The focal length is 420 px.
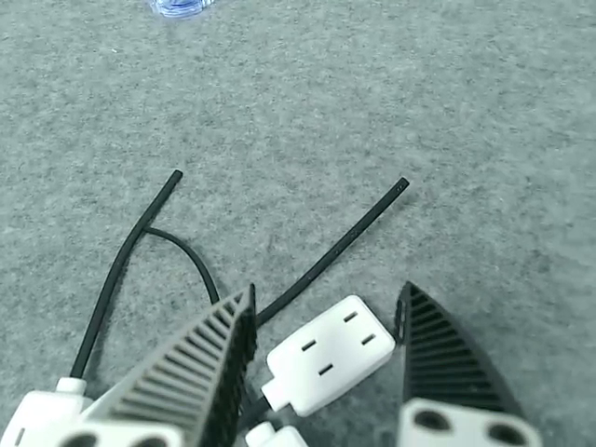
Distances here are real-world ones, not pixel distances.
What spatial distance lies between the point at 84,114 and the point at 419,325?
28.5cm

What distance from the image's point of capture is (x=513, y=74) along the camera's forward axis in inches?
11.39

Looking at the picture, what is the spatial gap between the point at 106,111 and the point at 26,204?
8.6 cm

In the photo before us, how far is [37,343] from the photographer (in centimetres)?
20.7

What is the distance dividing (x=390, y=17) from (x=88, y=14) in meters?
0.263

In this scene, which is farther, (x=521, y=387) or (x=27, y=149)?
(x=27, y=149)

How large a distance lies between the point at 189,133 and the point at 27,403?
0.177 metres

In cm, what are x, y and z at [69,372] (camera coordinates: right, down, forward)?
(-10.7, 7.0, 19.9)

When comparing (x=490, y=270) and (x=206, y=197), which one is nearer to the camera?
(x=490, y=270)

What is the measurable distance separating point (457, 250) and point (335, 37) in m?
0.199

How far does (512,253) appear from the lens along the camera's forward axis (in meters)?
0.214

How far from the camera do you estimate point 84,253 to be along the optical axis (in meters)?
0.234

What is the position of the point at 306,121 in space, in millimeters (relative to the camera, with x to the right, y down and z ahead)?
(7, -68, 278)

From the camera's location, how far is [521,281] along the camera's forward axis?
206 mm

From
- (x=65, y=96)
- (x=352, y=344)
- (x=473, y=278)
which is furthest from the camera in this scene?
(x=65, y=96)

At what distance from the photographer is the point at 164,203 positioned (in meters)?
0.249

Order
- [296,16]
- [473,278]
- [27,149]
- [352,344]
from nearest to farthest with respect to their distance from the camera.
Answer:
[352,344], [473,278], [27,149], [296,16]

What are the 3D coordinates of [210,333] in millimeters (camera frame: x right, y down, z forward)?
(-20, 26, 100)

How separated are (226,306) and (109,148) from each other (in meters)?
0.210

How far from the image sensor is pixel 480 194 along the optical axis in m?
0.236

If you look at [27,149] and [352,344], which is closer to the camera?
[352,344]

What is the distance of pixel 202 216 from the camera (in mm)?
242

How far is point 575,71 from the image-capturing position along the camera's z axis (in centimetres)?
28.7
